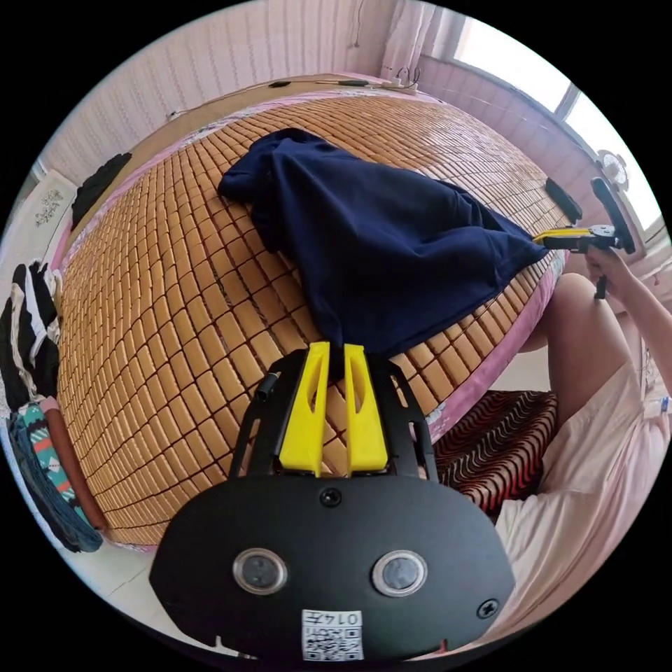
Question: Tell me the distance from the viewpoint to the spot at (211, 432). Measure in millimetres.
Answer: 162 millimetres

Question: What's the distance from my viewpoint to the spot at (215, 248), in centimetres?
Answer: 20.0 centimetres

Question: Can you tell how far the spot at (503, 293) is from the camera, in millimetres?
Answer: 202 millimetres

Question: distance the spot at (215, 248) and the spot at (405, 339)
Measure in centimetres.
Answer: 24.9 centimetres

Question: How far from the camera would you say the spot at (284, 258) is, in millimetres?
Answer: 200 millimetres

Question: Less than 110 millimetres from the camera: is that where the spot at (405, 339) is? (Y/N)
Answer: N

